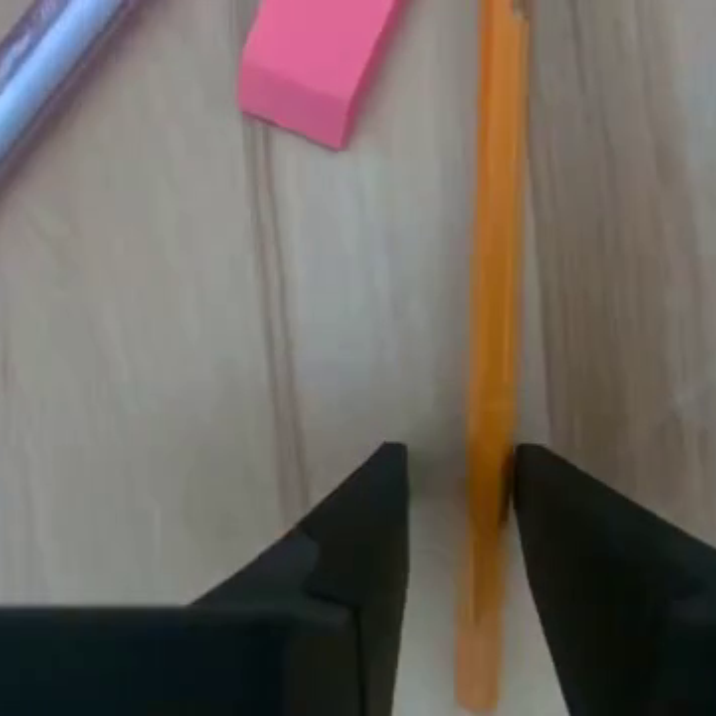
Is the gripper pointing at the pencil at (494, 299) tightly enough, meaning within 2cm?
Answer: no
